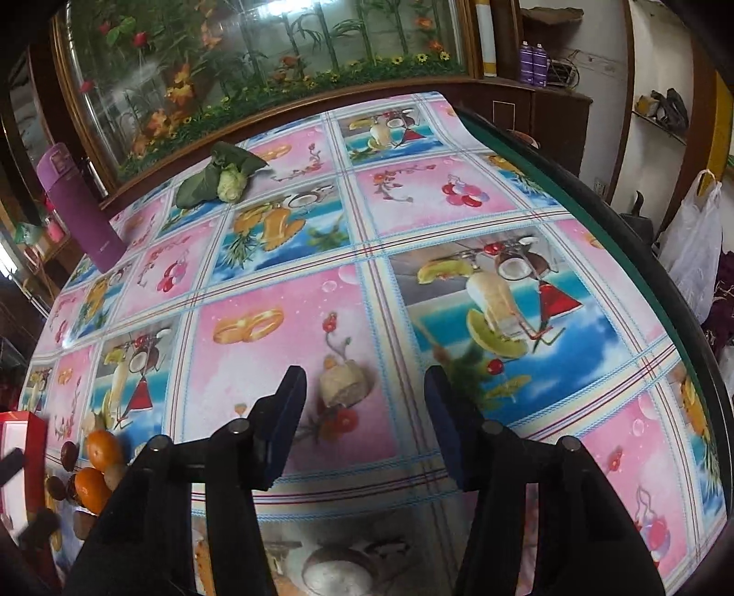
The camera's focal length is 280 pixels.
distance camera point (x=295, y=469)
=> 4.5 inches.
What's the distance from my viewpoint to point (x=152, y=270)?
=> 10.0 inches.
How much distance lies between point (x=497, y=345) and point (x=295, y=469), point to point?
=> 4.7 inches.
